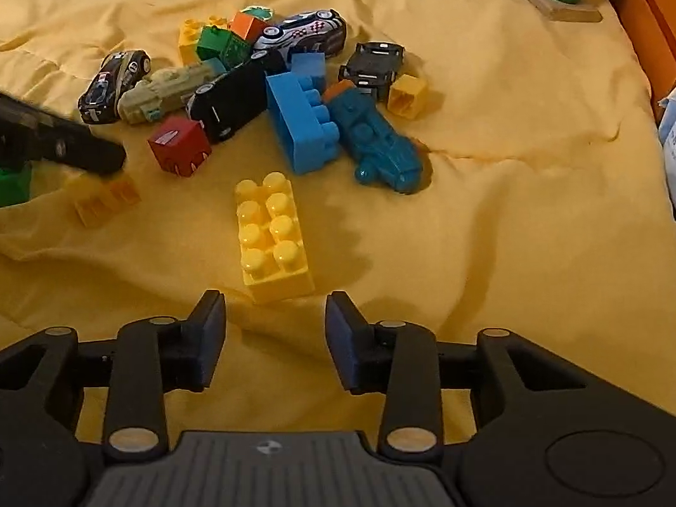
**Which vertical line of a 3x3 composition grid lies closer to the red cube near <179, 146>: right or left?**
left

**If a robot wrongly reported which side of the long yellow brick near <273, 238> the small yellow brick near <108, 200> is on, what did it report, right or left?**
right

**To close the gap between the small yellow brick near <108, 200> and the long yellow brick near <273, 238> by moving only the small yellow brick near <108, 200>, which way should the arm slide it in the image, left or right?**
right

